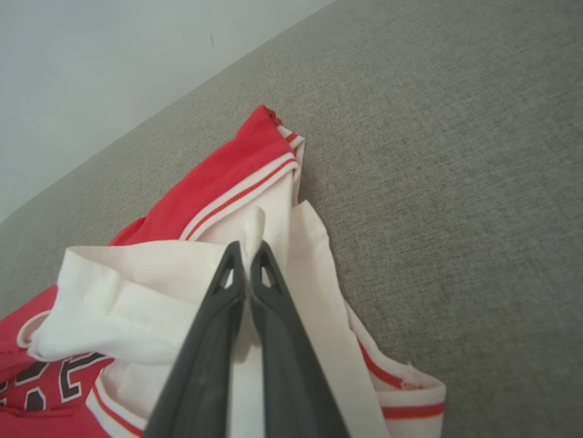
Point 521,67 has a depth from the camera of 14.8 centimetres.
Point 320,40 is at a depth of 23.7 centimetres.
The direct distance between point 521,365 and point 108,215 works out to 26.9 centimetres.
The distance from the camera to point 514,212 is 12.0 centimetres.
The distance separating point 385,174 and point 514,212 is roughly 5.1 centimetres.
